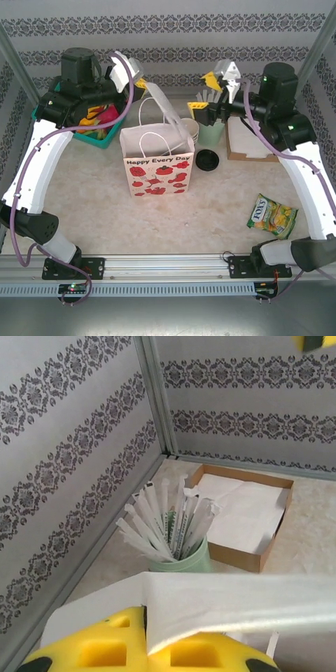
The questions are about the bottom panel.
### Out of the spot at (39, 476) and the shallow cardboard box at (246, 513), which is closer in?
spot at (39, 476)

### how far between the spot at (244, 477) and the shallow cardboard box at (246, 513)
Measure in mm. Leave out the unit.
100

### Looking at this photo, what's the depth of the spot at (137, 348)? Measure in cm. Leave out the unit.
74.9

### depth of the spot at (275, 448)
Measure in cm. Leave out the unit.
80.9

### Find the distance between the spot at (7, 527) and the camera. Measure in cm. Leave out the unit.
51.6

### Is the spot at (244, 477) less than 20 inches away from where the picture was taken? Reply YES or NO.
NO

